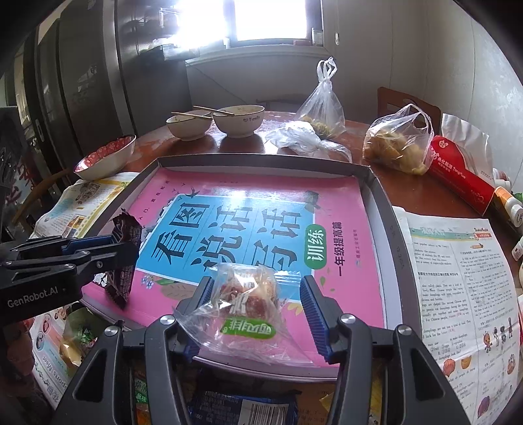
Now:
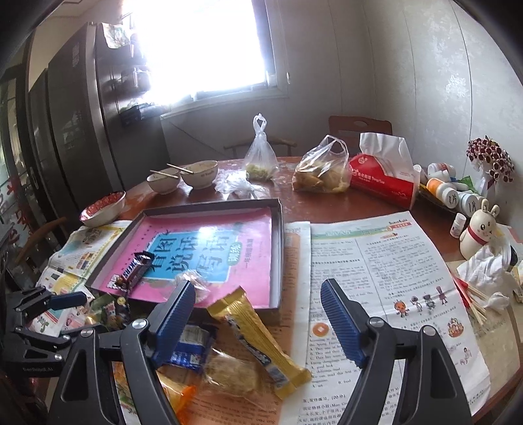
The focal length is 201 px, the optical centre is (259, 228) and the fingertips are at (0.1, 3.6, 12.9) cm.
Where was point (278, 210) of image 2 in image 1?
[366, 183]
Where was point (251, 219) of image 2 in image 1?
[329, 189]
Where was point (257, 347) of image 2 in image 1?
out of view
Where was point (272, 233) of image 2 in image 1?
[369, 218]
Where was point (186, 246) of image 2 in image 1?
[228, 221]
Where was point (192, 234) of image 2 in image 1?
[235, 201]
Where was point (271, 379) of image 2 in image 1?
out of view
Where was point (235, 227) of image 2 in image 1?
[308, 199]
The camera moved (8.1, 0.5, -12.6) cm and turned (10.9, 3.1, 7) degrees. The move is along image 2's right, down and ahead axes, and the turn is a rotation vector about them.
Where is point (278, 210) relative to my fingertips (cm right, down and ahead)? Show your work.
Same point in image 1: (366, 183)
Lens distortion: too large to triangulate
Estimated depth: about 35.3 cm
Right of the camera = (x - centre x) * depth / focal length = (278 - 259) * 35.3 / 201 = 3.3 cm
Down from the camera = (y - centre y) * depth / focal length = (210 - 228) * 35.3 / 201 = -3.2 cm
Offset = (right, down, depth) - fingertips = (3.3, -3.2, 35.3) - (0.1, 3.6, 12.9) = (3.2, -6.8, 22.4) cm
Between the fingers? no
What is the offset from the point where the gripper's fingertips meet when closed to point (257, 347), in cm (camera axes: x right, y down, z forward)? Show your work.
Same point in image 1: out of view, so can't triangulate
Estimated depth: about 15.1 cm
Right of the camera: about -0.1 cm
Down from the camera: about 10.1 cm
Offset = (right, down, depth) - fingertips = (-0.1, 10.1, 15.1) - (0.1, 3.6, 12.9) = (-0.2, 6.5, 2.2) cm
Between the fingers? no
